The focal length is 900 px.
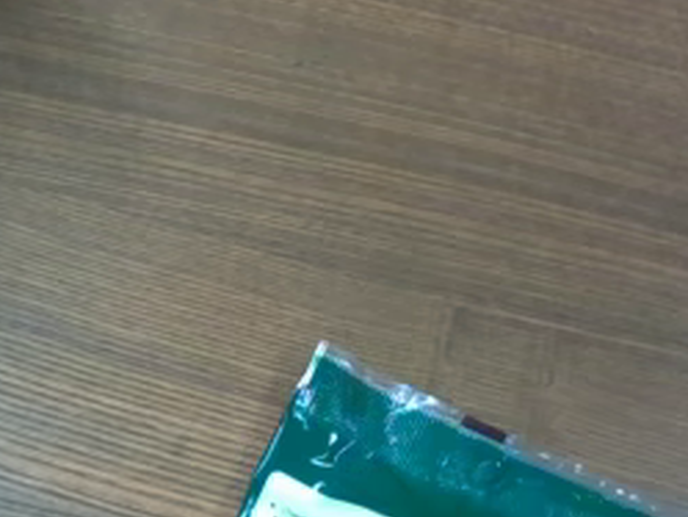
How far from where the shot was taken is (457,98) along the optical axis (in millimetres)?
352

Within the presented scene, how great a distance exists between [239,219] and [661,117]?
0.164 m

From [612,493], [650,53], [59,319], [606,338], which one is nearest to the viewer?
[59,319]

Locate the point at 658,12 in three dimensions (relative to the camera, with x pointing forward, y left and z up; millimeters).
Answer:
(385, -116, 92)

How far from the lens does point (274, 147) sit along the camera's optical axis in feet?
1.075

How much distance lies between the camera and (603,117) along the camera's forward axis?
363 millimetres

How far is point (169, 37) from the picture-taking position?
333 millimetres

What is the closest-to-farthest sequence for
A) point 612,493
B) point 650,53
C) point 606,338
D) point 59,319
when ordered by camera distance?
1. point 59,319
2. point 612,493
3. point 606,338
4. point 650,53

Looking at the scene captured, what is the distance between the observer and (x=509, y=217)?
0.340 m

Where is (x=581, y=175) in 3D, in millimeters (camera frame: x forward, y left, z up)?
(352, -82, 29)

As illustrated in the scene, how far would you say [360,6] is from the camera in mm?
356

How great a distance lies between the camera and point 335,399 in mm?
294

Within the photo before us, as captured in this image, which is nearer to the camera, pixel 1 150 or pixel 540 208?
pixel 1 150

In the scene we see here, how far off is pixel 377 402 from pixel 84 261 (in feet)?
0.356

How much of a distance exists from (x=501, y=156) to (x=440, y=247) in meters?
0.043

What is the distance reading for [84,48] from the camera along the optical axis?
1.062 ft

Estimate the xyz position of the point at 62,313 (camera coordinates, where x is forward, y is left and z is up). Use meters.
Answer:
(0.289, 0.093, -0.018)

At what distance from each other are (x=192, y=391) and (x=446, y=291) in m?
0.095

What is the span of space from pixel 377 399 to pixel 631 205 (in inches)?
4.82

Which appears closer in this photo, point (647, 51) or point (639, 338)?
point (639, 338)

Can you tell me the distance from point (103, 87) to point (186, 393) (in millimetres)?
116

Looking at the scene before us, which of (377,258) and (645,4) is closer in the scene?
(377,258)

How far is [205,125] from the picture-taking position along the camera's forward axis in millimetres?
325
